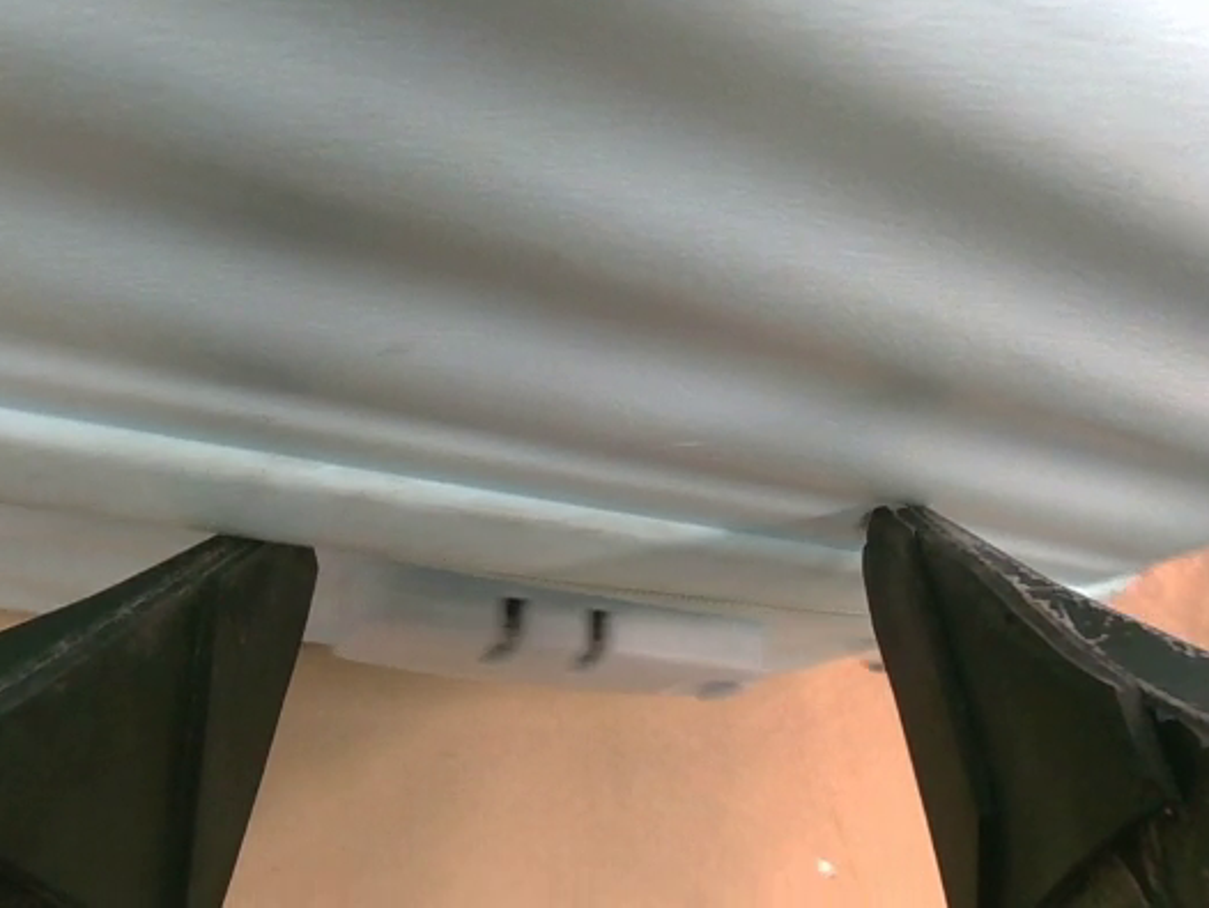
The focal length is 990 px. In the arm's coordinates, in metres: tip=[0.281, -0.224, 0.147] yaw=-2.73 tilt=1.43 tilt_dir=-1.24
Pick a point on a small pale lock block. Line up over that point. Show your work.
Small pale lock block: at (552, 626)
Where the gripper would land: (593, 533)
Offset right in the image ≈ 0.005 m (measured in the arm's xy plane; from this camera angle, the point appears left of the landing spot)
Offset up in the image ≈ -0.006 m
Image right, in the arm's axes = (cos(yaw), sin(yaw)) = (cos(-2.73), sin(-2.73)) = (-0.916, -0.400)
Image up, in the arm's axes = (-sin(yaw), cos(yaw)) = (0.400, -0.916)
Move = offset right × image right + offset up × image up = 0.005 × (-0.916, -0.400) + (-0.006) × (0.400, -0.916) = (-0.007, 0.003) m
Goal = tip + move = (0.281, -0.224) + (-0.007, 0.003) = (0.274, -0.221) m
Distance to move = √((-0.007)² + 0.003²) = 0.008 m
Lined up before the move (within 0.02 m)? 0.008 < 0.02, so yes
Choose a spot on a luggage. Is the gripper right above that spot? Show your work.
Luggage: at (575, 152)
Where the gripper would land: (593, 533)
Offset right in the image ≈ -0.037 m
Offset up in the image ≈ 0.002 m
Image right, in the arm's axes = (cos(yaw), sin(yaw)) = (cos(-2.73), sin(-2.73)) = (-0.916, -0.400)
Image up, in the arm's axes = (-sin(yaw), cos(yaw)) = (0.400, -0.916)
Move = offset right × image right + offset up × image up = -0.037 × (-0.916, -0.400) + 0.002 × (0.400, -0.916) = (0.035, 0.013) m
Goal = tip + move = (0.281, -0.224) + (0.035, 0.013) = (0.316, -0.211) m
Distance to move = √(0.035² + 0.013²) = 0.037 m
Lined up (within 0.02 m)? 0.037 ≥ 0.02, so no
